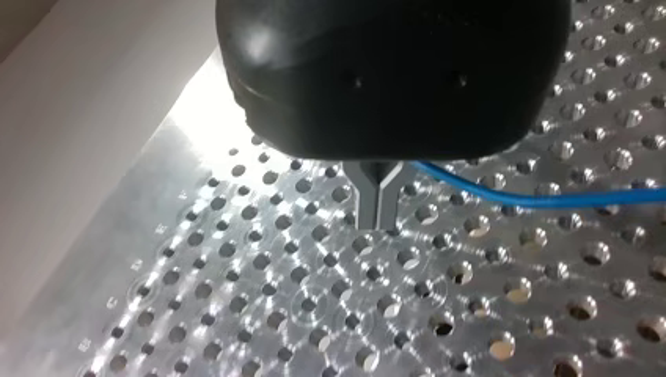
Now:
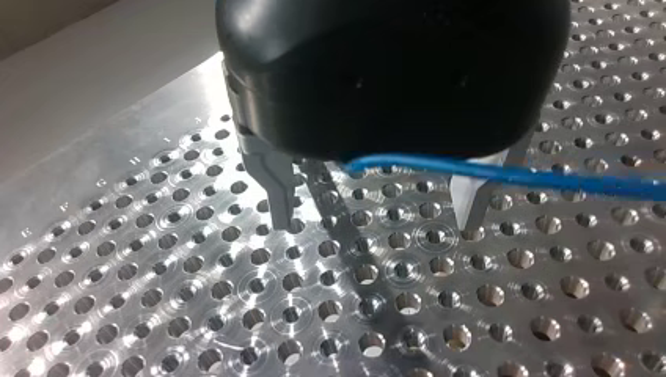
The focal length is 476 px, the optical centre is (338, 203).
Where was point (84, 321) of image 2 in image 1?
[271, 273]
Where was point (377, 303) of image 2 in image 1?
[531, 162]
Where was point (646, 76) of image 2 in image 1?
out of view
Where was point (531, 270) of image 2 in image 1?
[652, 87]
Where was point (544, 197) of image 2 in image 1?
[629, 26]
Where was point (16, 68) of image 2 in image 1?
out of view
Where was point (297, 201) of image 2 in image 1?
hidden
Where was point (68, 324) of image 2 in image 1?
[258, 281]
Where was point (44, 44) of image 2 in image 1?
out of view
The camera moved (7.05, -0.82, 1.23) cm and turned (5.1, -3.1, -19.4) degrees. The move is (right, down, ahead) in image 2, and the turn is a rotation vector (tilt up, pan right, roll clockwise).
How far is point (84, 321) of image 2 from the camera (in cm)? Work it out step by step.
Match in image 1: (271, 273)
Lens distortion: small
Without the rotation = (271, 273) rotated by (-5.1, 3.1, 19.4) degrees = (269, 293)
Shift in x = 269 − 84 = 185 px
Pixels from centre = 269 − 338 = -69 px
Depth = (focal length × move right − pixels from centre × move ahead) ÷ shift = (476 × 7.05 − (-69) × 1.23) ÷ 185 = (3355.8 − (-84.87)) ÷ 185 = 3440.67 ÷ 185 = 18.6 cm
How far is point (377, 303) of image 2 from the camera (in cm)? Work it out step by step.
Match in image 1: (531, 162)
Lens distortion: small
Without the rotation = (531, 162) rotated by (-5.1, 3.1, 19.4) degrees = (557, 276)
Shift in x = 557 − 377 = 180 px
Pixels from centre = 557 − 338 = 219 px
Depth = (focal length × move right − pixels from centre × move ahead) ÷ shift = (476 × 7.05 − 219 × 1.23) ÷ 180 = (3355.8 − 269.37) ÷ 180 = 3086.43 ÷ 180 = 17.1 cm
